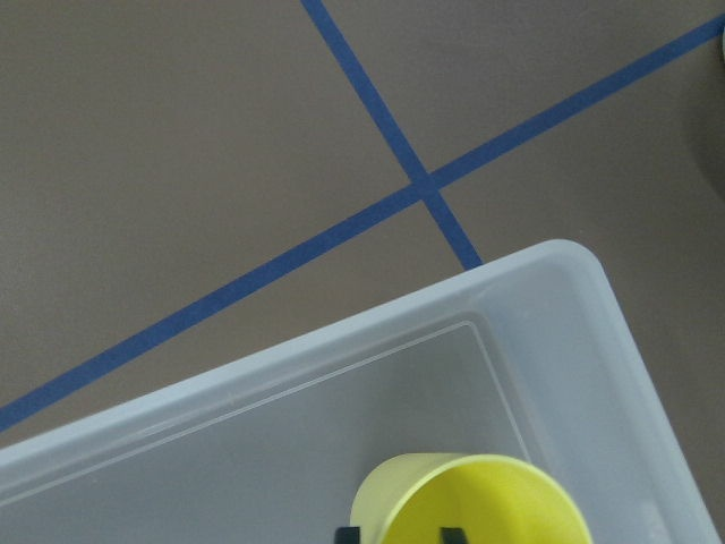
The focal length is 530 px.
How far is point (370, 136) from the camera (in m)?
0.276
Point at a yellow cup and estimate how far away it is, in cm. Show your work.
Position in the image: (496, 498)
Edges: (355, 498), (571, 498)
Span in pixels = 571 - 355 = 216 px
True span ~ 9.1 cm
Depth = focal length * true span / span in pixels = 530 * 9.1 / 216 = 22.3 cm
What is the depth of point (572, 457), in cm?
23.5
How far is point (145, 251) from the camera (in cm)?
25.9
